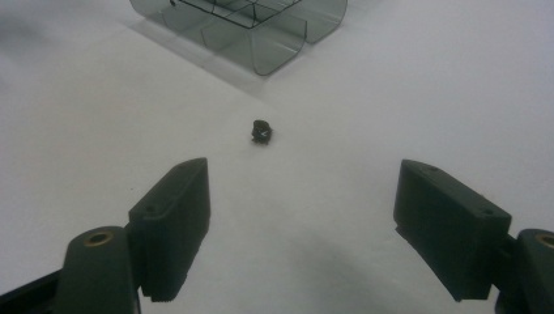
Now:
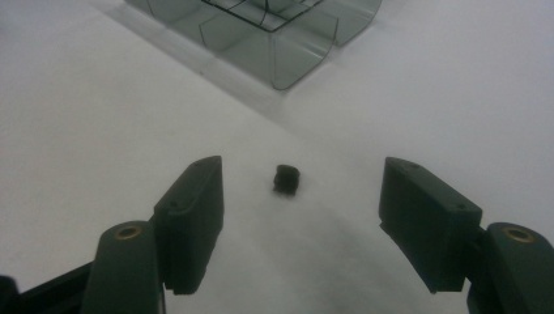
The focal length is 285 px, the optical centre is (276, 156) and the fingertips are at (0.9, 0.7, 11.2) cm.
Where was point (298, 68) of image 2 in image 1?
[275, 59]
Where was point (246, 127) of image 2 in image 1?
[235, 103]
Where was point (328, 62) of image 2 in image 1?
[302, 55]
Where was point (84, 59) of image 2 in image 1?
[112, 60]
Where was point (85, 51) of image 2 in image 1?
[113, 55]
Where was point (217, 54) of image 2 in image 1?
[215, 52]
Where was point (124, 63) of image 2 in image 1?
[143, 62]
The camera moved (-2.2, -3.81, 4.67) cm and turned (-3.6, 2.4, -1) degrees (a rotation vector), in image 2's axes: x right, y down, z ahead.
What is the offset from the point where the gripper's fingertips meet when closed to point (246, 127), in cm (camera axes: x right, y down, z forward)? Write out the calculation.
Same point in image 1: (235, 103)
Lens distortion: small
Corrected for the turn = (235, 103) rotated by (3.6, -2.4, 1) degrees = (223, 83)
Shift in y = 83 - 127 = -44 px
Pixels from centre = 83 - 156 = -73 px
Depth = (focal length · move down - pixels from centre · move ahead) / shift = (285 · (-3.81) - (-73) · 4.67) / (-44) = (-1085.85 - (-340.91)) / (-44) = -744.94 / (-44) = 16.9 cm
Right of the camera = (x - centre x) · depth / focal length = (246 - 276) · 16.9 / 285 = -1.8 cm
Down from the camera = (y - centre y) · depth / focal length = (127 - 156) · 16.9 / 285 = -1.7 cm
Offset = (right, down, depth) - fingertips = (-1.8, -1.7, 16.9) - (0.9, 0.7, 11.2) = (-2.7, -2.4, 5.7) cm
Between the fingers? no
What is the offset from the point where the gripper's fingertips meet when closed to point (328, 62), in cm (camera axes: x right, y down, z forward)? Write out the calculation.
Same point in image 1: (302, 55)
Lens distortion: small
Corrected for the turn = (302, 55) rotated by (3.6, -2.4, 1) degrees = (292, 35)
Shift in x = 292 - 328 = -36 px
Pixels from centre = 292 - 276 = 16 px
Depth = (focal length · move right - pixels from centre · move ahead) / shift = (285 · (-2.2) - 16 · 4.67) / (-36) = (-627 - 74.72) / (-36) = -701.72 / (-36) = 19.5 cm
Right of the camera = (x - centre x) · depth / focal length = (328 - 276) · 19.5 / 285 = 3.6 cm
Down from the camera = (y - centre y) · depth / focal length = (62 - 156) · 19.5 / 285 = -6.4 cm
Offset = (right, down, depth) - fingertips = (3.6, -6.4, 19.5) - (0.9, 0.7, 11.2) = (2.7, -7.1, 8.3) cm
Between the fingers? no
